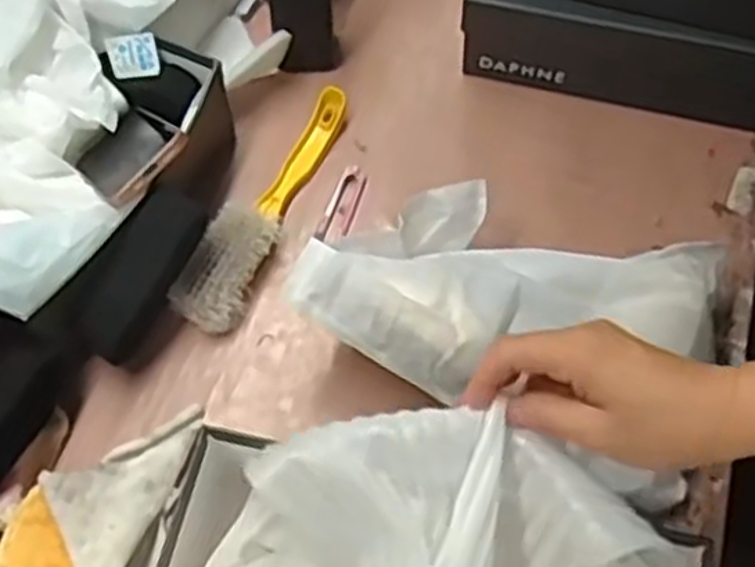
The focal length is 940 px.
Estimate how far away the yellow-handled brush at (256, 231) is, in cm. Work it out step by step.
Opposite edges: (333, 86), (193, 329)
Actual span across the view ≈ 22.6 cm
Span in pixels = sqrt((333 - 193)^2 + (329 - 86)^2) = 280 px
Depth = focal length * actual span / span in pixels = 940 * 22.6 / 280 = 75.9 cm
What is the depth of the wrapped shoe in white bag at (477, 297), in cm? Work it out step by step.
Opposite edges: (304, 248), (712, 359)
Actual span across the view ≈ 29.6 cm
Span in pixels = sqrt((712 - 304)^2 + (359 - 248)^2) = 423 px
Depth = focal length * actual span / span in pixels = 940 * 29.6 / 423 = 65.8 cm
